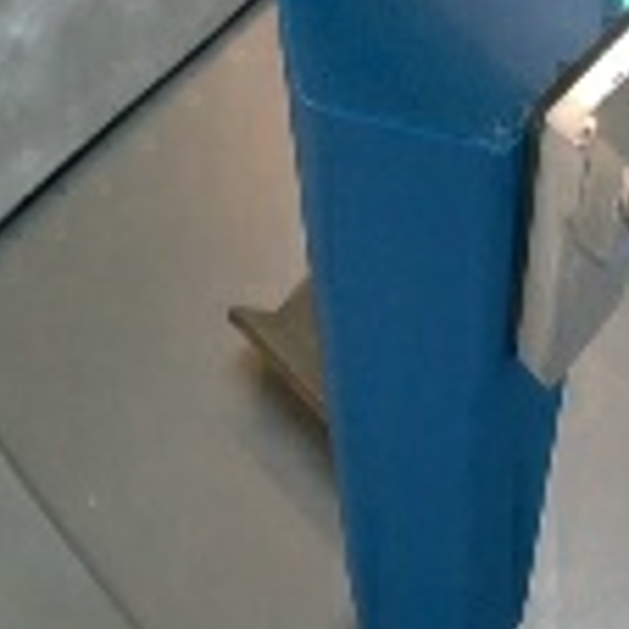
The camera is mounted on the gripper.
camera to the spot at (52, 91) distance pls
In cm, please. Approximately 58.8cm.
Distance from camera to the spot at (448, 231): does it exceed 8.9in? no
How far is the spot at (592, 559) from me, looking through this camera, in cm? Roughly 42.1cm from the viewpoint.
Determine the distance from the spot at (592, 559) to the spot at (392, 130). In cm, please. The distance is about 35.6cm.
